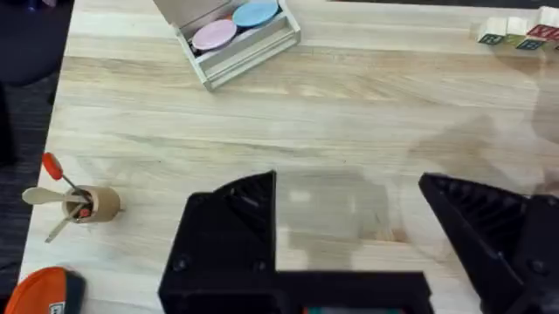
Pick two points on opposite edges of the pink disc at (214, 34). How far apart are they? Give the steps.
True span ≈ 8.1 cm
Opposite edges: (192, 46), (235, 25)
Span in the image = √((235 − 192)² + (46 − 25)²) = 48 px
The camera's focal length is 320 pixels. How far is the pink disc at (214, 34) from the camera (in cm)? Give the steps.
Depth = focal length × true span ÷ span in the image = 320 × 8.1 ÷ 48 = 54.0 cm
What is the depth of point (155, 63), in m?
0.582
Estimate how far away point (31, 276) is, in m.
0.496
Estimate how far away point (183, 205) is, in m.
0.530
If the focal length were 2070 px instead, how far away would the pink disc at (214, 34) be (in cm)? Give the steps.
Depth = focal length × true span ÷ span in the image = 2070 × 8.1 ÷ 48 = 349.3 cm
